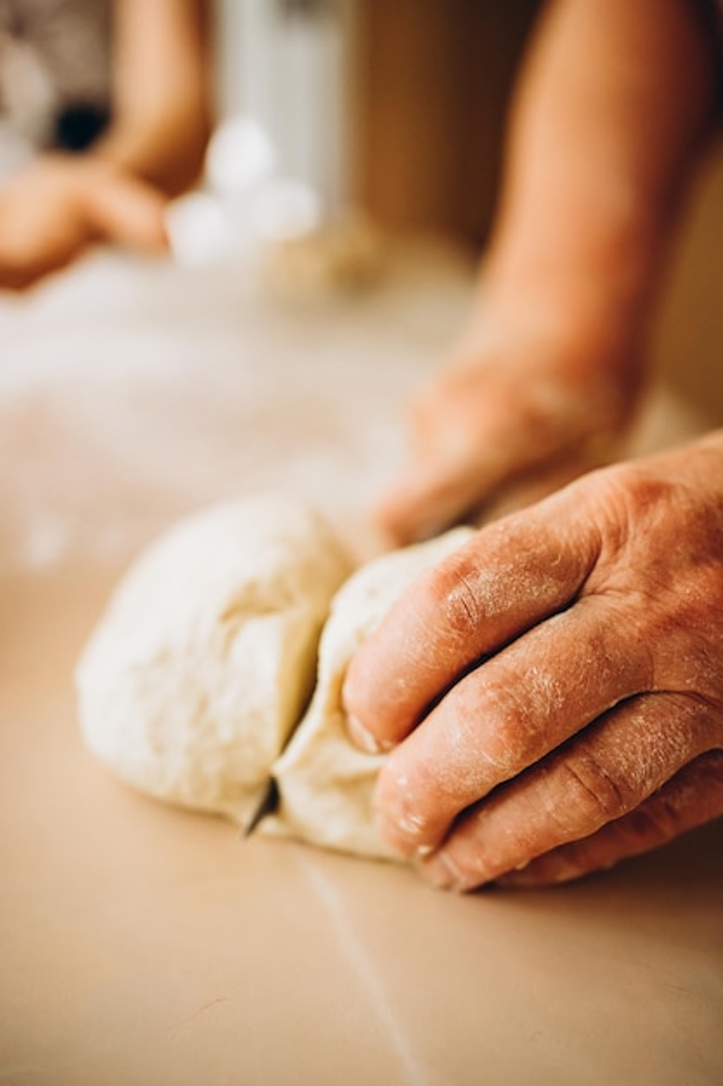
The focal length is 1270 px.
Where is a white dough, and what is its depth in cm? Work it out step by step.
Location: (323, 732)
Opposite edges: (309, 840), (392, 552)
Size in the image = √((392 - 309)² + (840 - 552)²) = 300 px
True size ≈ 7.5 cm
Depth = focal length × true size / size in the image = 1270 × 7.5 / 300 = 31.8 cm
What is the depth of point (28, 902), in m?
0.308
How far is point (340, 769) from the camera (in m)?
0.315
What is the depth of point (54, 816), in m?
0.332
